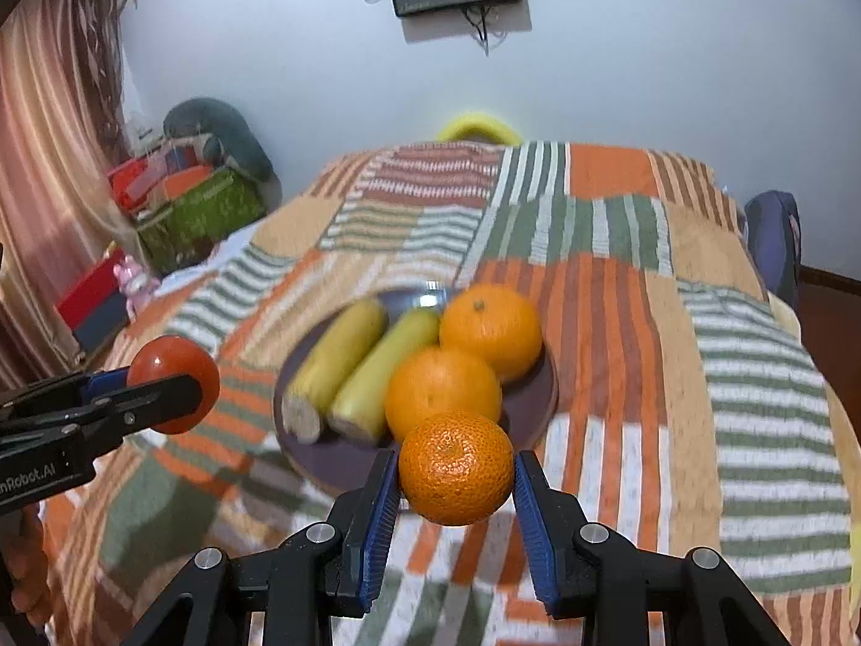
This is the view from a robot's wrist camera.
Q1. On screen, must the tomato located at (173, 366) move down or up to reach the small mandarin?
A1. down

Q2. Which way across the photo must the small mandarin be dragged so that it reaches the tomato located at (173, 366)? Answer right or left.
A2. left

Q3. Is the small mandarin too wide for the jaws at an opening of 0.7 inches? Answer yes or no.
A3. yes

